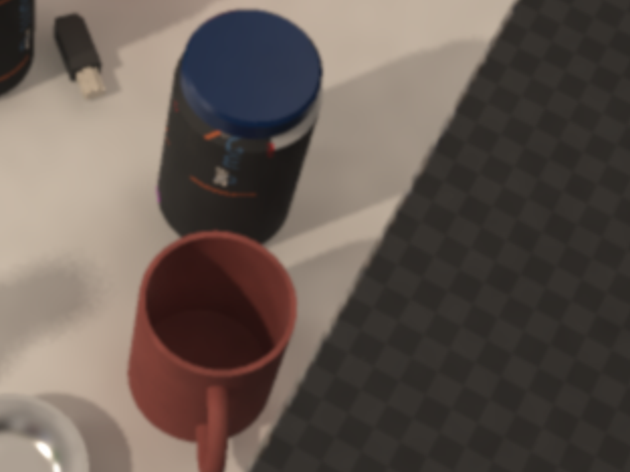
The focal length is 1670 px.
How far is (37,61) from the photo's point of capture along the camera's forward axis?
93.5 centimetres

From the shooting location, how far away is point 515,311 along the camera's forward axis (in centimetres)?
159.9

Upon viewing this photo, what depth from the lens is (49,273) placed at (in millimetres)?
876

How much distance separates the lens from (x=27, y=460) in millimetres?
823

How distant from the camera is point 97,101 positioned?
3.048 feet
